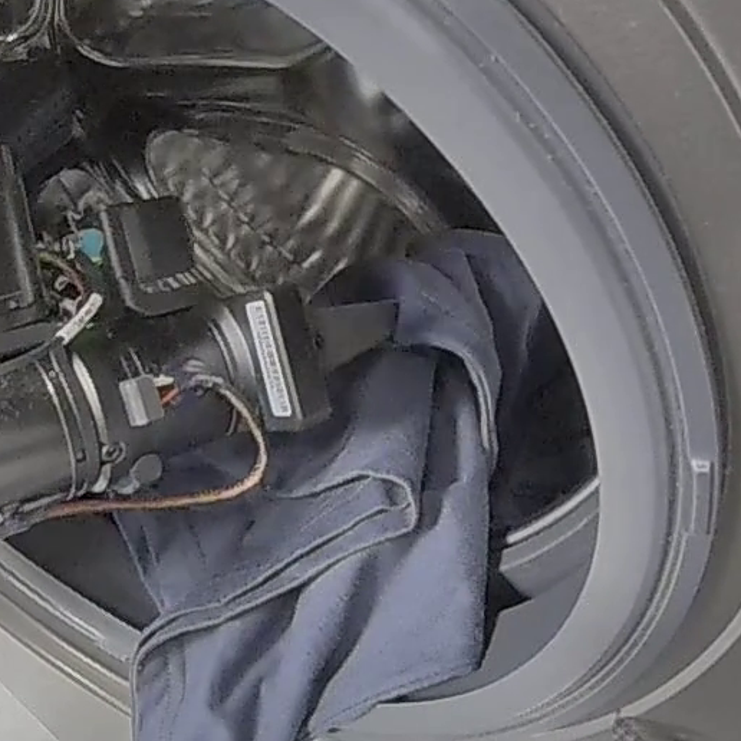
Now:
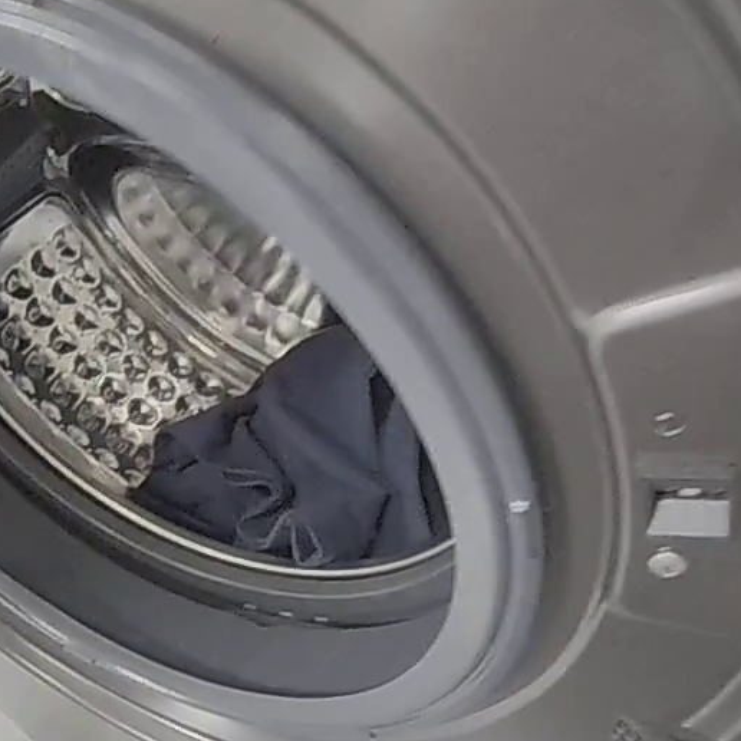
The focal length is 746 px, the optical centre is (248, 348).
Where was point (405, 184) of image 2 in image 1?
[583, 26]
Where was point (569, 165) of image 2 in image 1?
out of view
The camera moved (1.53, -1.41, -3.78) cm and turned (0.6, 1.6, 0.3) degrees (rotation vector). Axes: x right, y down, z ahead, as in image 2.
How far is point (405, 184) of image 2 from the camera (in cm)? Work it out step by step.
In image 1: (583, 26)
Lens distortion: too large to triangulate
Depth ≈ 13.4 cm
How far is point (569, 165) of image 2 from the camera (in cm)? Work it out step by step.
In image 1: out of view, so can't triangulate
Depth ≈ 11.6 cm
